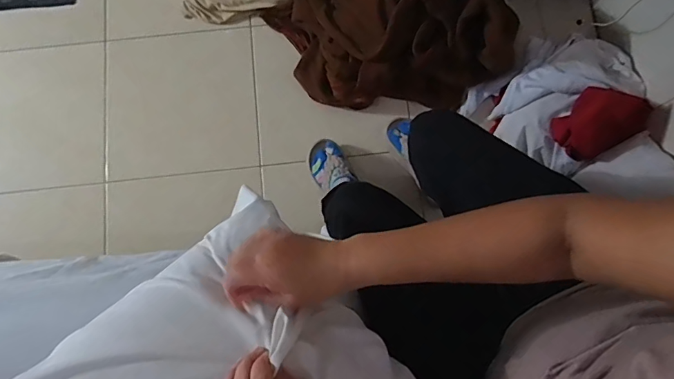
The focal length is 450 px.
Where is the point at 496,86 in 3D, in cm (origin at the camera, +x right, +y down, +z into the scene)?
(40.1, -26.0, 112.4)

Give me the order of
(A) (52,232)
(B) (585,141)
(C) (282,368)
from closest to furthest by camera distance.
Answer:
1. (C) (282,368)
2. (B) (585,141)
3. (A) (52,232)

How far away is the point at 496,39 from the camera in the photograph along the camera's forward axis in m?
1.009

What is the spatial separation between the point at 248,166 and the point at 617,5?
3.309ft

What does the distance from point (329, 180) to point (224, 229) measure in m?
0.554

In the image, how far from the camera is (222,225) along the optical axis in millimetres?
512

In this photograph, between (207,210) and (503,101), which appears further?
(207,210)

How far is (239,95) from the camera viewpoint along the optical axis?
4.006 ft

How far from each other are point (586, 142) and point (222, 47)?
3.086 ft

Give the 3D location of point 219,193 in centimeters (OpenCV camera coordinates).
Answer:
(-31.5, 1.2, 122.3)

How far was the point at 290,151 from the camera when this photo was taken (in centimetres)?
122.8

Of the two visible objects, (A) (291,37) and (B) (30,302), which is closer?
(B) (30,302)

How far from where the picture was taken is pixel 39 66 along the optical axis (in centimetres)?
124.2

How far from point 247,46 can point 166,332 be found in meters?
0.944

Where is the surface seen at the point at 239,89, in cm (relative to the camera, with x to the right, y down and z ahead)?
(-26.0, -26.8, 122.1)

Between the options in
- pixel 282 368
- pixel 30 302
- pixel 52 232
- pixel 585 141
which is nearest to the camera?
pixel 282 368

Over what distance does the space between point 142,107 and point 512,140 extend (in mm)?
952

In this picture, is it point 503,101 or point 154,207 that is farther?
point 154,207

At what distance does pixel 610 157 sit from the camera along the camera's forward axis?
3.293 feet

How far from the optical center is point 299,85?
1189 millimetres

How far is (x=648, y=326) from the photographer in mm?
371

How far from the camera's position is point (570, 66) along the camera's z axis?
1015 millimetres

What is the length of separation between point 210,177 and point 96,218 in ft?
0.961
